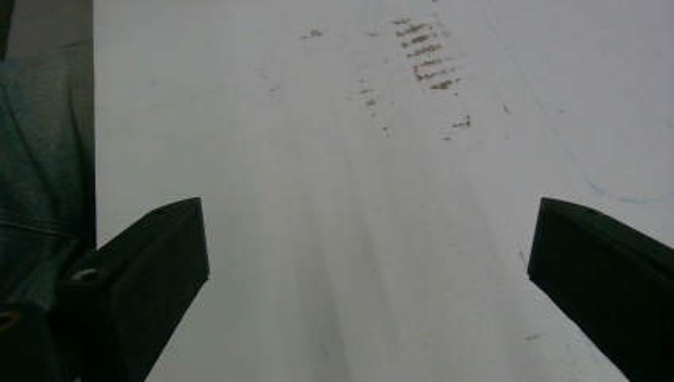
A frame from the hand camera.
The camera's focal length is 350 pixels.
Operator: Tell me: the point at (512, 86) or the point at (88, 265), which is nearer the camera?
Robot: The point at (88, 265)
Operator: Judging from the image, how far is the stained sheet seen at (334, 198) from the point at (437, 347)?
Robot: Approximately 10.1 cm
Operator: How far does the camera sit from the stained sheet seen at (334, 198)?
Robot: Approximately 21.4 cm
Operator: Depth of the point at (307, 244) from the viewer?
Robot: Approximately 20.3 cm
